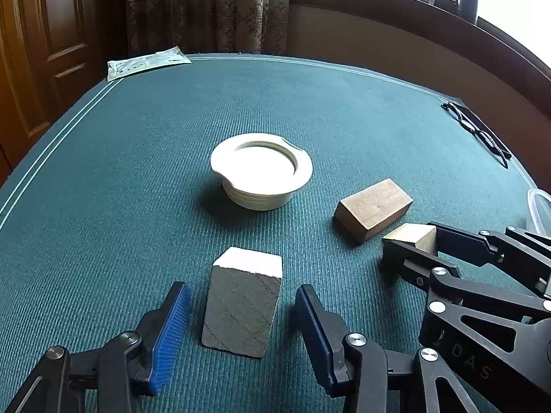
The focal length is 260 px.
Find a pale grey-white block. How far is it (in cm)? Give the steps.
Location: (246, 278)
Endpoints: (208, 294), (275, 308)
Size in pixels = √((275 − 208)² + (308 − 294)²) = 68 px
Actual size ≈ 2.9 cm
Distance = focal length × actual size / size in pixels = 260 × 2.9 / 68 = 11.1 cm
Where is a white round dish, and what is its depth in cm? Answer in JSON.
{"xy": [260, 168], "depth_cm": 16.1}
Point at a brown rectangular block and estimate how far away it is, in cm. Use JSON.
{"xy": [377, 206], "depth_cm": 15.1}
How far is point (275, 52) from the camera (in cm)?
73.0
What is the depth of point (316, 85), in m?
0.319
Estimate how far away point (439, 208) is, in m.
0.173
